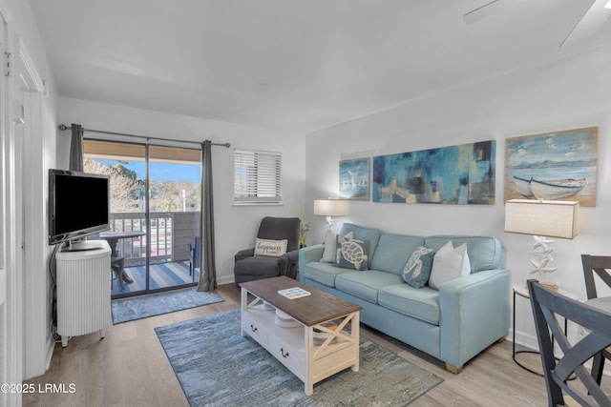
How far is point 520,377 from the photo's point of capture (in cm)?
227

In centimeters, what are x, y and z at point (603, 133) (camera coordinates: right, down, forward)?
(227, -53, 233)

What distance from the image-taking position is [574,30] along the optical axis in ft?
5.11

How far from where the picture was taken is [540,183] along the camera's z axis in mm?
2602

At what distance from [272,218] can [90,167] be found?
247 cm

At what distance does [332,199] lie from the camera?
441 centimetres

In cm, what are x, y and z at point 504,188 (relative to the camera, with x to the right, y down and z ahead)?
(186, -14, 286)

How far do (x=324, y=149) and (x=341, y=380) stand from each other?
11.7 feet

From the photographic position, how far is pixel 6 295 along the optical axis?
1.47m

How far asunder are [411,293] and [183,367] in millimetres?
1956

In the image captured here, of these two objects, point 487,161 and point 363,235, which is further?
point 363,235

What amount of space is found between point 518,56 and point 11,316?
3804 millimetres

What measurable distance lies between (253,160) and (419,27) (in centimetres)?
337

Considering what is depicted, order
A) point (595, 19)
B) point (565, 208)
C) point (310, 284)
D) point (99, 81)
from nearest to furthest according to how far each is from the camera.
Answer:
point (595, 19) < point (565, 208) < point (99, 81) < point (310, 284)

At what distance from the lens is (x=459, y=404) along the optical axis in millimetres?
1991

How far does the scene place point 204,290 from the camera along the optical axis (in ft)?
14.1

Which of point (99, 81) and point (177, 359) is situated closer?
point (177, 359)

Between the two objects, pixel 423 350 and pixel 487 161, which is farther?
pixel 487 161

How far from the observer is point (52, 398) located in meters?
2.04

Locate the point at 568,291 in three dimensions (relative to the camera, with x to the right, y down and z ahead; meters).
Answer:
(2.13, 0.71, 2.48)

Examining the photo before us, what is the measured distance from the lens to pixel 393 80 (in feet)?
9.92

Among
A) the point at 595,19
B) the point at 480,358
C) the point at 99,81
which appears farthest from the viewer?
the point at 99,81

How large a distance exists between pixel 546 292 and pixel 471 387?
1598mm
